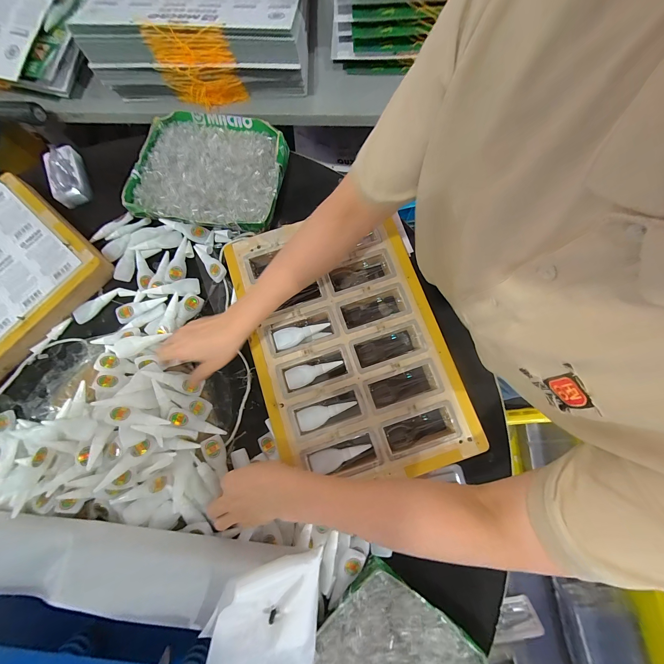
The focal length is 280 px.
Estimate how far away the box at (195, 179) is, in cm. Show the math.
Edge pixels: (130, 172), (285, 172)
Real size ≈ 28.1 cm
Size in the image = 285 - 130 = 155 px
Distance = focal length · real size / size in the image = 280 · 28.1 / 155 = 50.8 cm
